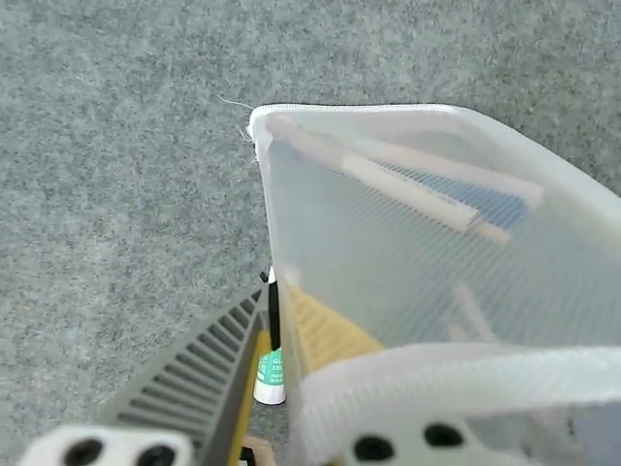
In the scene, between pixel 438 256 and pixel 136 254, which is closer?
pixel 438 256

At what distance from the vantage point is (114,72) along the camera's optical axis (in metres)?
0.222

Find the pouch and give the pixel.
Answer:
(408,282)

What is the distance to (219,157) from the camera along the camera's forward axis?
0.235 metres

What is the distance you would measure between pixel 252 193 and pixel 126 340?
0.113 metres

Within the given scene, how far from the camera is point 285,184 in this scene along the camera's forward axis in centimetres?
18.7

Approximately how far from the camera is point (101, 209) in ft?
0.778

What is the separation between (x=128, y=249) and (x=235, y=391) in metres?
0.190

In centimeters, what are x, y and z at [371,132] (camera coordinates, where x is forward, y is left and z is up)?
(18.7, -3.0, 4.0)

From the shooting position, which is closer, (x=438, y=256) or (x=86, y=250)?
(x=438, y=256)

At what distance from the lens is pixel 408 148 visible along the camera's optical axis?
18.9 cm

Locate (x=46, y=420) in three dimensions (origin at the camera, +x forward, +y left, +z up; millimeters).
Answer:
(259, 149, -113)

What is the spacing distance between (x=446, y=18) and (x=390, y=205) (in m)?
0.112

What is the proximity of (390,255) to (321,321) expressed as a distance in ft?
0.334

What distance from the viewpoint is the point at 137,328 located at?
253mm

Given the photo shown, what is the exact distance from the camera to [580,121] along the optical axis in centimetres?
24.5

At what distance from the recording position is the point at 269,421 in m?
0.274

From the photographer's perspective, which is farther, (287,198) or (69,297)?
(69,297)
